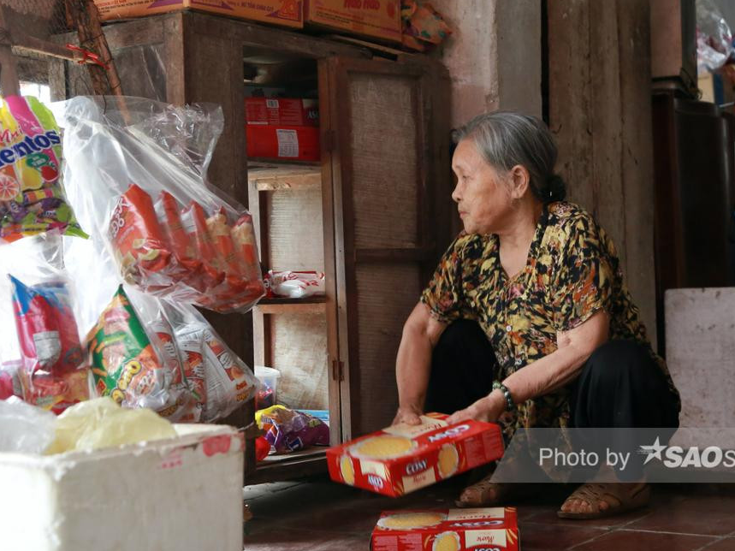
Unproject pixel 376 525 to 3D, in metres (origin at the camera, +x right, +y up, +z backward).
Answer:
(0.02, -0.59, -2.53)

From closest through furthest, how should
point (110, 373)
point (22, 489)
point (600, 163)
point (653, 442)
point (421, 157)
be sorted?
point (22, 489), point (110, 373), point (653, 442), point (421, 157), point (600, 163)

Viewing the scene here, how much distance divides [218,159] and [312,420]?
3.37 ft

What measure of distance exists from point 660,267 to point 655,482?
146cm

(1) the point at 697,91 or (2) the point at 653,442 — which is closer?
(2) the point at 653,442

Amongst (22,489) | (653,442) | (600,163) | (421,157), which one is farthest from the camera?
(600,163)

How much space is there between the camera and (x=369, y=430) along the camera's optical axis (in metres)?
3.32

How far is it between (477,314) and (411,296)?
1.35 ft

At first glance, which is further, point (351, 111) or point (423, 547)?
point (351, 111)

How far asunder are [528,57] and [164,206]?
1.85 metres

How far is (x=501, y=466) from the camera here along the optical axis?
3.03m

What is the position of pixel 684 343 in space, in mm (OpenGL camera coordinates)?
(1110, -239, -3712)

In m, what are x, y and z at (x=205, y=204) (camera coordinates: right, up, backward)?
(-0.38, 0.17, -2.54)

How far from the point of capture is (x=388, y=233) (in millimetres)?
3401

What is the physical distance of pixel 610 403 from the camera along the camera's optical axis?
275 cm

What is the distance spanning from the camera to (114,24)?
2.98 metres

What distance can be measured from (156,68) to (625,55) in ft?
7.52

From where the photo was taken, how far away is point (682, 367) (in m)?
3.71

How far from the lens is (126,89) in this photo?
2.98 m

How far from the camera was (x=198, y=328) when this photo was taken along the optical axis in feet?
8.40

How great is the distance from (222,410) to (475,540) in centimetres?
68

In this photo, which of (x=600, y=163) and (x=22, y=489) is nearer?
(x=22, y=489)

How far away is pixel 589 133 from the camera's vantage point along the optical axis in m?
4.24
